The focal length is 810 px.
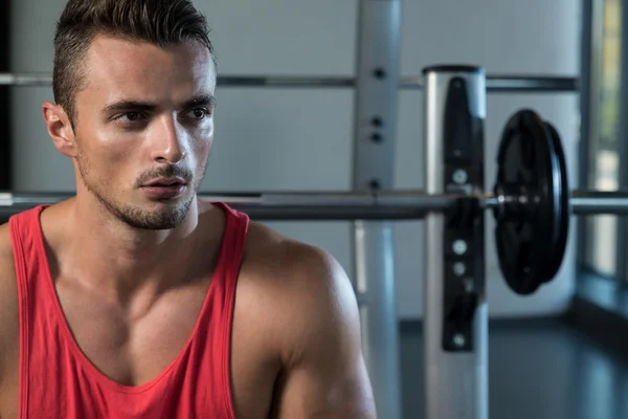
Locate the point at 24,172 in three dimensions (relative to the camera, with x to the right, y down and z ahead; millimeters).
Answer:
(-1324, -170, 3725)

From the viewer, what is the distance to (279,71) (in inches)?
149

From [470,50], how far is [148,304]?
297 centimetres

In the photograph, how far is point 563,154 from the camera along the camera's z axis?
1392 millimetres

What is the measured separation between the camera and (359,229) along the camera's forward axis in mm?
2018

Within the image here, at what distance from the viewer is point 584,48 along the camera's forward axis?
4.01 m

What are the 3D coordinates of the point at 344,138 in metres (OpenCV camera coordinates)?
(0.15, -0.34, 3.86)

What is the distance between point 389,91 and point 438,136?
60 cm

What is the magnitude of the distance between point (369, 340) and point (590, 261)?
264 cm

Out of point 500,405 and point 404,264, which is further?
point 404,264

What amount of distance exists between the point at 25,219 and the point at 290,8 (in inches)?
107

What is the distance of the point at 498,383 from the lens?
3125 mm

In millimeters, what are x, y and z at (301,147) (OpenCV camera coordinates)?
(-57, -293, 3834)

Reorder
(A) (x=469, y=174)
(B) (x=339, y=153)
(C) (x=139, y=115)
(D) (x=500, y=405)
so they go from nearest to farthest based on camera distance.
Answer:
(C) (x=139, y=115) < (A) (x=469, y=174) < (D) (x=500, y=405) < (B) (x=339, y=153)

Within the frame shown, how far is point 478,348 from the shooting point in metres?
1.46

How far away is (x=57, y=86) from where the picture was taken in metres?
1.14

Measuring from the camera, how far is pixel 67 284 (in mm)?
1222

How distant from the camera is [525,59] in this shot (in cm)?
394

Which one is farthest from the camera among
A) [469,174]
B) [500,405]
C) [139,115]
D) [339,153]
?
[339,153]

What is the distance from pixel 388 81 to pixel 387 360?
2.28ft

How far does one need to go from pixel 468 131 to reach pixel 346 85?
739 millimetres

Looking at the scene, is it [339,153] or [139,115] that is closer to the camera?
[139,115]
